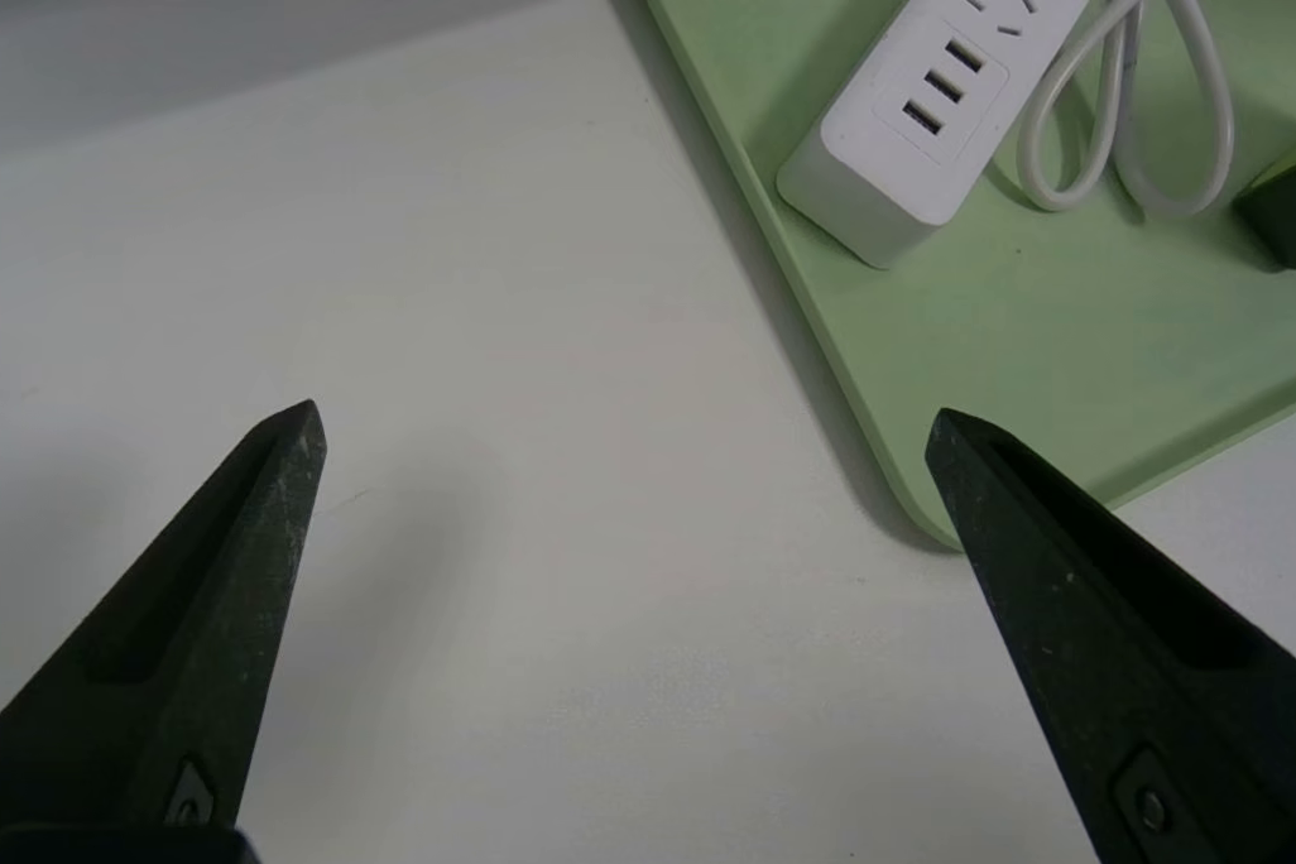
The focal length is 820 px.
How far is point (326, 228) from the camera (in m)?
0.241
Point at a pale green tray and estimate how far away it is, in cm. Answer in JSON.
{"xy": [1108, 330], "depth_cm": 27.3}
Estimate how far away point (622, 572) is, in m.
0.233
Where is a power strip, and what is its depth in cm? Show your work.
Pixel: (889, 159)
Edge pixels: (869, 52), (997, 147)
Span in pixels = √((997 − 869)² + (147 − 52)²) = 159 px
Actual span ≈ 4.8 cm
Distance = focal length × actual span / span in pixels = 820 × 4.8 / 159 = 24.8 cm
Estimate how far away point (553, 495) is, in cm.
23.5
